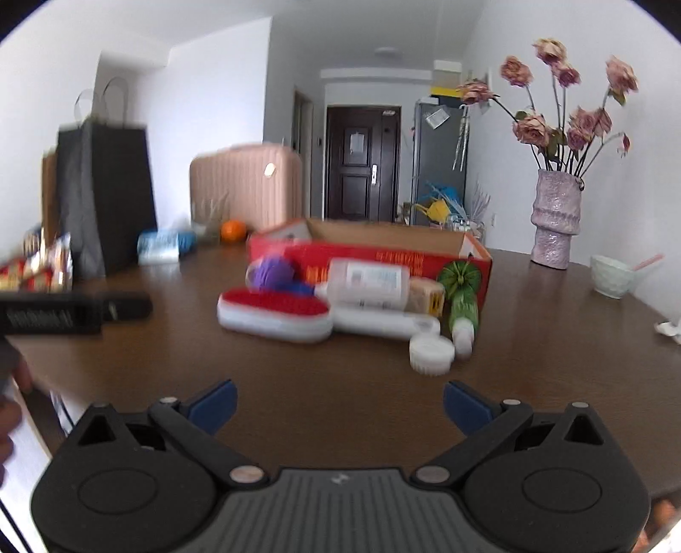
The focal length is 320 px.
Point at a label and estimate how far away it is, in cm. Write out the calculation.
Position in the image: (386, 279)
Edge pixels: (346, 274), (401, 281)
Apparent size = √((401 - 346)² + (281 - 274)²) = 55 px
Real size ≈ 5.5 cm
Depth = focal length · real size / apparent size = 320 · 5.5 / 55 = 32.0 cm
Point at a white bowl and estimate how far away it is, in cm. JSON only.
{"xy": [613, 277], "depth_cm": 45.0}
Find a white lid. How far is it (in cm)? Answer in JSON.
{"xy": [431, 352], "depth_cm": 26.1}
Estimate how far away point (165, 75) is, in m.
2.478
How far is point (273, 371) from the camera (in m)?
0.257
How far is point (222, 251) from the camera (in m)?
0.649
